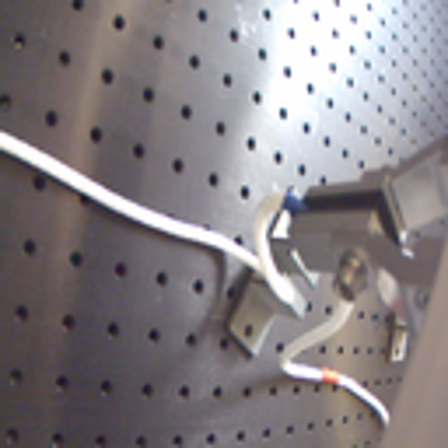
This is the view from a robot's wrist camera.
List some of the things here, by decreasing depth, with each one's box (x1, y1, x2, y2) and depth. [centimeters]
- metal bracket: [388, 315, 410, 364]; 35.4 cm
- white cable: [340, 374, 388, 427]; 33.0 cm
- metal bracket: [228, 273, 304, 357]; 24.1 cm
- white cable: [0, 133, 259, 270]; 15.0 cm

